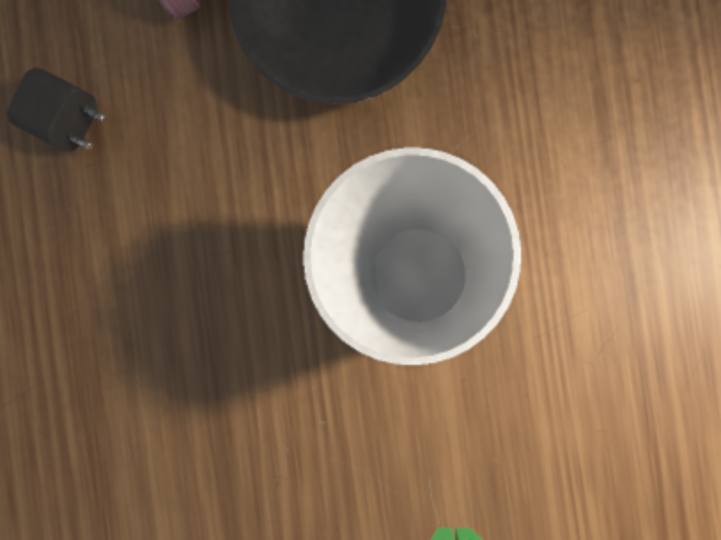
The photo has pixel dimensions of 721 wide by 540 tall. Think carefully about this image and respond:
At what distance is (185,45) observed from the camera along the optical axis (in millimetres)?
340

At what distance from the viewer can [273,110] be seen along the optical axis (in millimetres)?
327

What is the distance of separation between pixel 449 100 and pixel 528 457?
0.757 feet

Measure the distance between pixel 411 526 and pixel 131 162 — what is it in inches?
11.67

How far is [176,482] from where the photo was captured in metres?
0.314

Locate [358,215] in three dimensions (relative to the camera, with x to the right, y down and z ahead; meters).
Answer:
(0.001, -0.027, 0.244)

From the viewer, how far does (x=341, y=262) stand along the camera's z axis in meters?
0.245

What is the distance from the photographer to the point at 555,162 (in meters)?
0.295

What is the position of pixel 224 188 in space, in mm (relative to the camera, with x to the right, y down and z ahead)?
(-85, -51, 327)

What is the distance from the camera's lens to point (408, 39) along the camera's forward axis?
30.8 centimetres

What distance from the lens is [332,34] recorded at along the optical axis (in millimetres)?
321

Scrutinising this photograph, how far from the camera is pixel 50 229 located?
34.3 cm

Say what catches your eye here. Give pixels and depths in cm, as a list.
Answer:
- charger (54, 110): 32.0 cm
- cup (411, 255): 29.9 cm

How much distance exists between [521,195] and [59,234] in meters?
0.301
